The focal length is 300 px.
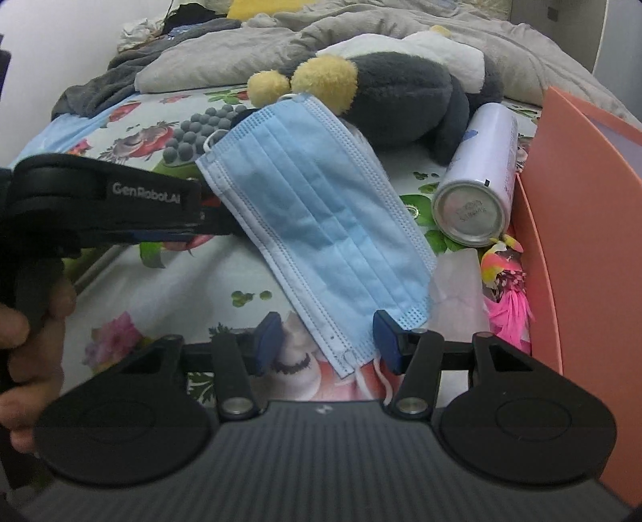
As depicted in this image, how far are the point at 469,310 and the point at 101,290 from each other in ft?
0.86

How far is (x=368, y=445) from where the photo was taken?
4.4 cm

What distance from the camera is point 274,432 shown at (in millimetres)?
48

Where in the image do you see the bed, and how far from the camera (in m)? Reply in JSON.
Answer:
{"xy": [168, 289], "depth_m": 0.188}

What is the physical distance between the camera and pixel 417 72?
0.20 metres

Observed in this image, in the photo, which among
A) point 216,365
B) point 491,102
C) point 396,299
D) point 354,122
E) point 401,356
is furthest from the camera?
point 491,102

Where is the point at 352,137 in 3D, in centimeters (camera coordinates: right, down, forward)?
(1.6, -7.0, 17.8)

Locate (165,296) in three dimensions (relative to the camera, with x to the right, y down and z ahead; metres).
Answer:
(-0.111, 0.034, 0.183)

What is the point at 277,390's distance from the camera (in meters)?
0.14

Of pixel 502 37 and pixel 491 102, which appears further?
pixel 502 37

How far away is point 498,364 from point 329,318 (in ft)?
0.35

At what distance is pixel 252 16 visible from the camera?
109.9 centimetres

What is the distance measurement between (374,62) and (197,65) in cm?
42.3

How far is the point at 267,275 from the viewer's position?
195 mm

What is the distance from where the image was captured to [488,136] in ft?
0.72

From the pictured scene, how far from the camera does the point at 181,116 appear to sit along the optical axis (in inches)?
14.14

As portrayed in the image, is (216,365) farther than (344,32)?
No

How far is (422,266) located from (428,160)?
14.9 centimetres
